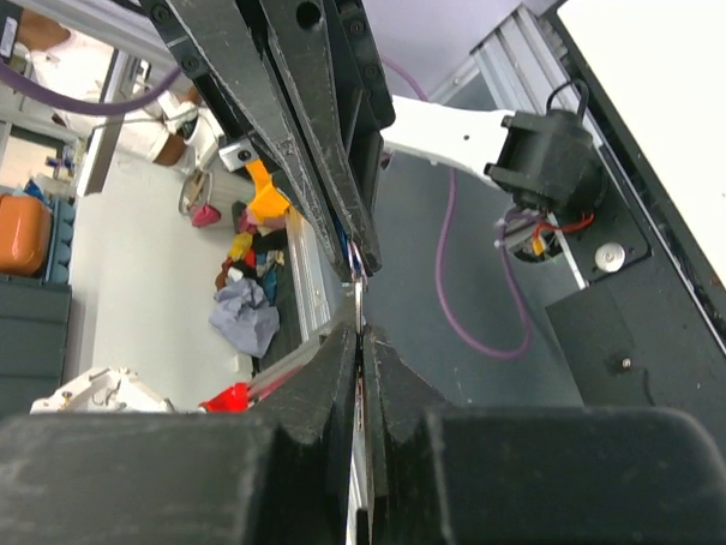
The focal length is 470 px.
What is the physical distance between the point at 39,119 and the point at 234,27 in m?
3.142

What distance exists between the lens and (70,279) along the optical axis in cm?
216.4

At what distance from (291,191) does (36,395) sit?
2.046m

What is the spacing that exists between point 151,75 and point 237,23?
755 millimetres

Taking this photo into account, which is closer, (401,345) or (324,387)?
(324,387)

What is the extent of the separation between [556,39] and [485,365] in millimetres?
427

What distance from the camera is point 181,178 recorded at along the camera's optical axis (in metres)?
2.841

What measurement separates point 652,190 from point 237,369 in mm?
2265

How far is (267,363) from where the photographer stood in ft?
8.250

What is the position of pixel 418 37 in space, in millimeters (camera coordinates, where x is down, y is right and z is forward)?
(-325, 77, 649)

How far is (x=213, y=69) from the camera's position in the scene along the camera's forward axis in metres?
0.150

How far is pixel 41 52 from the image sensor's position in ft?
3.931

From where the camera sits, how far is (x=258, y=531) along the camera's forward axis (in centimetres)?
2.9

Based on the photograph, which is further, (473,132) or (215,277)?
(215,277)

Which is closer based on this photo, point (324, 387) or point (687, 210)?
point (324, 387)

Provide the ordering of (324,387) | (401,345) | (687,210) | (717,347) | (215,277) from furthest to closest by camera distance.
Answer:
(215,277), (401,345), (687,210), (717,347), (324,387)

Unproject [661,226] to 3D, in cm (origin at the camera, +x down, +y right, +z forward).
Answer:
(-4.6, 29.6, 46.1)

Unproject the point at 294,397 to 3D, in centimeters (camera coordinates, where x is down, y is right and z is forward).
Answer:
(2.2, -1.2, 8.4)

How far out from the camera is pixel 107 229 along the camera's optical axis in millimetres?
2395

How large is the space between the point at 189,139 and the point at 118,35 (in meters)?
0.768

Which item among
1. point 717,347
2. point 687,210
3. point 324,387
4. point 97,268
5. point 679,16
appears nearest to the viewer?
point 324,387

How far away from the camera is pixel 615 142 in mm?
516

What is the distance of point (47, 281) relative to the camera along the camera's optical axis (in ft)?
6.617
